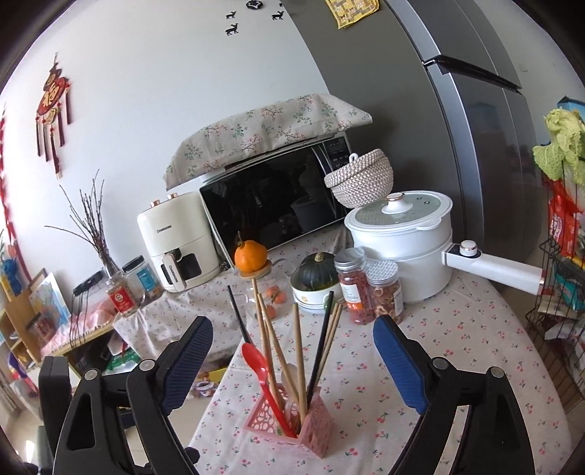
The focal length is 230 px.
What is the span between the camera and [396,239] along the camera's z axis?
35.3cm

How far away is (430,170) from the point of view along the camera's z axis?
1.770 feet

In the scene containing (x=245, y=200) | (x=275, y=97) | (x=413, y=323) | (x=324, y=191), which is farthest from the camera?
(x=275, y=97)

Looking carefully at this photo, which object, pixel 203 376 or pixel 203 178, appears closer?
pixel 203 178

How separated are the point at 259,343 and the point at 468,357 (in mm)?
422

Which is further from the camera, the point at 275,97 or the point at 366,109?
the point at 275,97

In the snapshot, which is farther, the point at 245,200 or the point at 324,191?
the point at 324,191

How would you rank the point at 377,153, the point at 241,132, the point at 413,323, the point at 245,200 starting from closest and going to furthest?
the point at 413,323 → the point at 377,153 → the point at 241,132 → the point at 245,200

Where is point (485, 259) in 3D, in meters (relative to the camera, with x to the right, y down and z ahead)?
(0.322, 0.004, 0.281)

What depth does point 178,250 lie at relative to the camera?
2.041ft

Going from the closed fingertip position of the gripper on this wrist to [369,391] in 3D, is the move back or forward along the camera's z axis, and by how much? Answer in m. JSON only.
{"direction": "forward", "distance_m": 0.160}

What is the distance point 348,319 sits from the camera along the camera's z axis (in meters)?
0.46

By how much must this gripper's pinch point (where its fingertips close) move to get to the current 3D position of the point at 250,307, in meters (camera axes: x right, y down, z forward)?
(-0.112, 0.090, 0.422)

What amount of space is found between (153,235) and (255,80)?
0.76 metres

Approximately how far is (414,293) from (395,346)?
365 mm

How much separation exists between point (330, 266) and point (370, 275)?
13.8 cm

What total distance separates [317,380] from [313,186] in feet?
1.75

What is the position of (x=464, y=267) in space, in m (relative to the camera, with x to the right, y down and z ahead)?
(0.300, 0.017, 0.316)

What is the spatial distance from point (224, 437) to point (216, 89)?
1.12 metres

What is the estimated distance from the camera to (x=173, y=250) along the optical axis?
2.017 feet

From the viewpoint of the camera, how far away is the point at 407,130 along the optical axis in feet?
1.77

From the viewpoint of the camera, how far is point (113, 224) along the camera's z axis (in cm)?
74.7

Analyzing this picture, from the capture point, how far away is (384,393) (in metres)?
0.28

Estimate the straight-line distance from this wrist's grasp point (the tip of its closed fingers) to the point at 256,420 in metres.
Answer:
0.19

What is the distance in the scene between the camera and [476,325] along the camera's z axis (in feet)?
0.95

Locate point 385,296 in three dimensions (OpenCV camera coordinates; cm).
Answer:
(15.6, 6.7, 36.2)

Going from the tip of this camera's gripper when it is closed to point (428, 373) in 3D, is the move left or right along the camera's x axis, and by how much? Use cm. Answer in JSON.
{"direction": "right", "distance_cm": 4.7}
